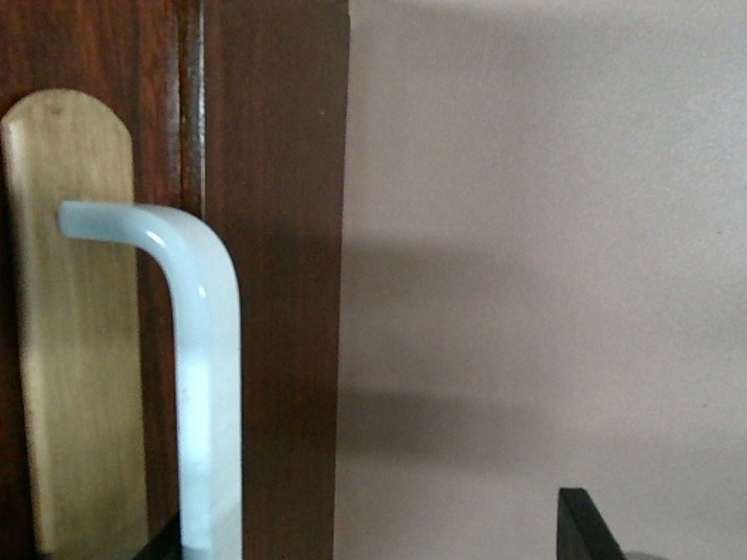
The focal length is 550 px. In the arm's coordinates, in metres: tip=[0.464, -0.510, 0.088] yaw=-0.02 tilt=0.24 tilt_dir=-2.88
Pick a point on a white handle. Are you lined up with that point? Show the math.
White handle: at (194, 260)
Where the gripper would land: (455, 410)
Error right in the picture ≈ -0.020 m
Error up in the picture ≈ 0.081 m
Picture right, in the arm's axes = (cos(yaw), sin(yaw)) = (cos(-0.02), sin(-0.02)) = (1.000, -0.020)
Picture up, in the arm's axes = (-sin(yaw), cos(yaw)) = (0.020, 1.000)
Move = error right × picture right + error up × picture up = -0.020 × (1.000, -0.020) + 0.081 × (0.020, 1.000) = (-0.018, 0.081) m
New position = tip + move = (0.464, -0.510) + (-0.018, 0.081) = (0.446, -0.429) m
Length of the move = √((-0.018)² + 0.081²) = 0.083 m
Lined up (within 0.02 m)? 0.083 ≥ 0.02, so no
